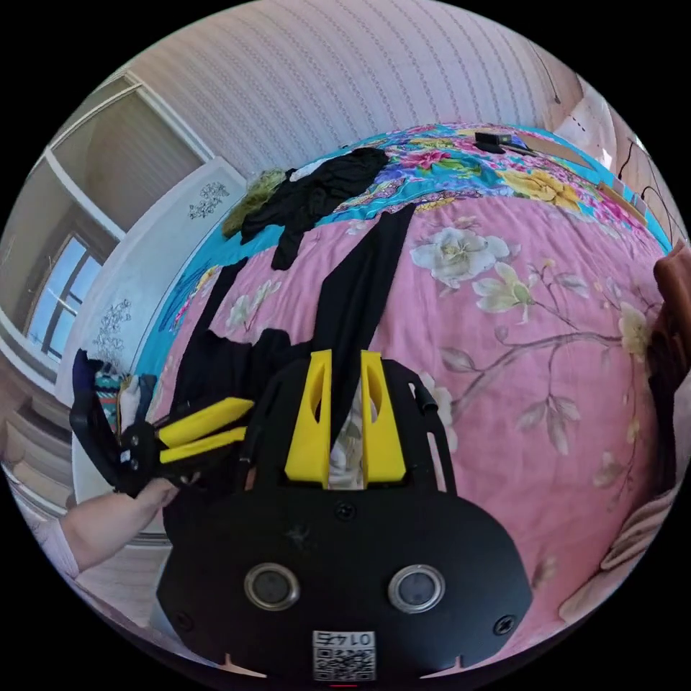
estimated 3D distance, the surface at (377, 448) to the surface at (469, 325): 20 centimeters
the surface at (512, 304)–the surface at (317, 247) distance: 37 centimeters
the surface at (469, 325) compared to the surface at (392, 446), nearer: the surface at (392, 446)
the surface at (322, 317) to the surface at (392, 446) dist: 24 centimeters
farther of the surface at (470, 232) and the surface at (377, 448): the surface at (470, 232)
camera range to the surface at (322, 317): 29 centimeters
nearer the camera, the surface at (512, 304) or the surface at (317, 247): the surface at (512, 304)
